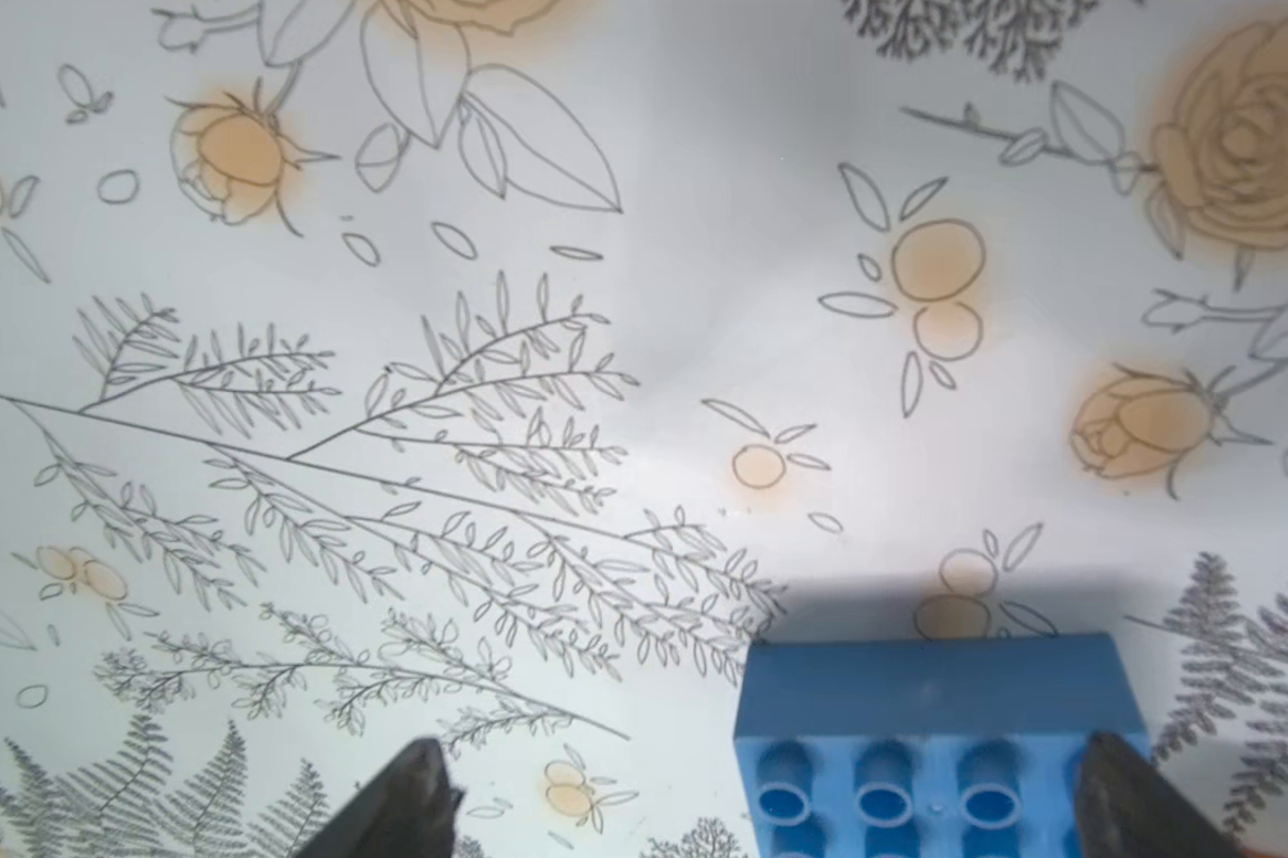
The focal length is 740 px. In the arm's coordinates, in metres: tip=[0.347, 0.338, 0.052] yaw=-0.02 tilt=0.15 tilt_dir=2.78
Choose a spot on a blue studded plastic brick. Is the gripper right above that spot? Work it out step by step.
Blue studded plastic brick: pixel (909, 750)
Spot straight below the gripper: (788, 577)
Error right in the image ≈ 0.021 m
Error up in the image ≈ -0.014 m
Image right, in the arm's axes = (cos(yaw), sin(yaw)) = (cos(-0.02), sin(-0.02)) = (1.000, -0.020)
Image up, in the arm's axes = (-sin(yaw), cos(yaw)) = (0.020, 1.000)
Move = error right · image right + error up · image up = 0.021 · (1.000, -0.020) + (-0.014) · (0.020, 1.000) = (0.021, -0.014) m
New position = tip + move = (0.347, 0.338) + (0.021, -0.014) = (0.368, 0.324) m
Distance to move = √(0.021² + (-0.014)²) = 0.025 m
Lined up (within 0.02 m)? 0.025 ≥ 0.02, so no
